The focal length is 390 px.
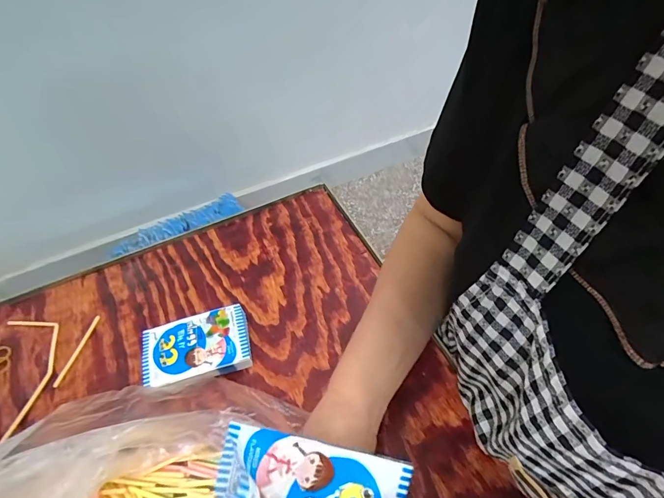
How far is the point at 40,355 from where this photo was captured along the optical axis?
1.423ft

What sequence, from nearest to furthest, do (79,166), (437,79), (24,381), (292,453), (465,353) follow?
(292,453) < (465,353) < (24,381) < (79,166) < (437,79)

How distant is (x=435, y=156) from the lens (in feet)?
1.126

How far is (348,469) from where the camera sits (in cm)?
21.4

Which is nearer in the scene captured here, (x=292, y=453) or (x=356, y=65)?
(x=292, y=453)

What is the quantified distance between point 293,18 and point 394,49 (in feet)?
1.794

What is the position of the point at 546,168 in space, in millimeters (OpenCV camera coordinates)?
(107, -40, 196)

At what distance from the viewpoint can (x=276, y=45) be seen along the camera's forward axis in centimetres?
80.7

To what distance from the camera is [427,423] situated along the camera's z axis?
14.60 inches

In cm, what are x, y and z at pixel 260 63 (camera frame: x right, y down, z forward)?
(-15.0, -39.0, 82.7)

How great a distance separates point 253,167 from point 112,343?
0.871 m

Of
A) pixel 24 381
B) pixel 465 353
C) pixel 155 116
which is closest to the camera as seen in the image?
pixel 465 353

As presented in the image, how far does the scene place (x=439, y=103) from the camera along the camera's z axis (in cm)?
150.5

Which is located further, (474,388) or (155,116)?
(155,116)

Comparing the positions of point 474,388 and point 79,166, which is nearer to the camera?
point 474,388

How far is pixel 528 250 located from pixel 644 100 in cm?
8.3

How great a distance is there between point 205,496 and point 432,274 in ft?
0.896

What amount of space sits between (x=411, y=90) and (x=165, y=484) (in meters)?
1.373

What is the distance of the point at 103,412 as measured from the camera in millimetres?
289

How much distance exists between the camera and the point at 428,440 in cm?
35.6

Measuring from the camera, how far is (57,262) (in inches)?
46.06

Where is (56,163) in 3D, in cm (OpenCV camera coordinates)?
(-62.5, -19.4, 89.4)

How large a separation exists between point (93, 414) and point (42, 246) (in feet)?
3.462
